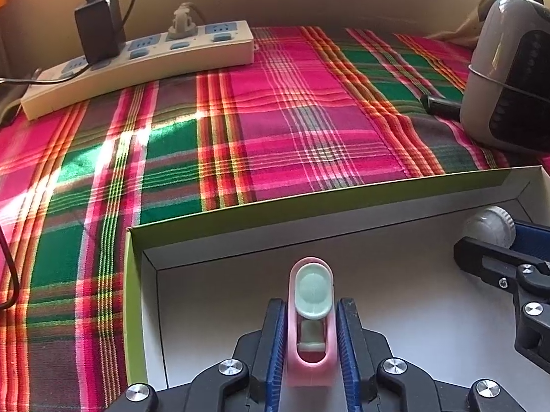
> need width of the pink clip
(A) 1.7 cm
(B) 3.3 cm
A
